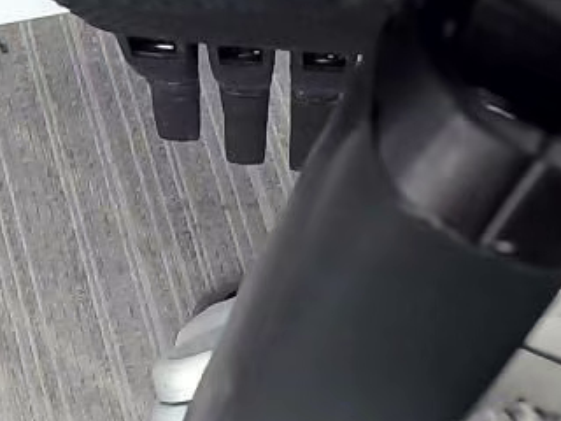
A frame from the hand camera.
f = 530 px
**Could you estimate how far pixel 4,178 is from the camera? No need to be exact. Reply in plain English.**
Seen from the camera, pixel 4,178 lies at a depth of 61 centimeters.

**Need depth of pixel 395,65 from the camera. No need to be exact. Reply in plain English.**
Along the camera's viewing axis, pixel 395,65 is 5 centimeters out.

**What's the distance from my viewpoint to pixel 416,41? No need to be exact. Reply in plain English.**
Looking through the camera, pixel 416,41 is about 5 centimeters away.

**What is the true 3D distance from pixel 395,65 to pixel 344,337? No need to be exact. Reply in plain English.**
In the real scene, pixel 395,65 and pixel 344,337 are separated by 3 centimeters, point to point.

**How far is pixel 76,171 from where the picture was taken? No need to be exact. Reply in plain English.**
The range from the camera to pixel 76,171 is 61 centimeters.

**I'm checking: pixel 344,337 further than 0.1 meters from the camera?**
no

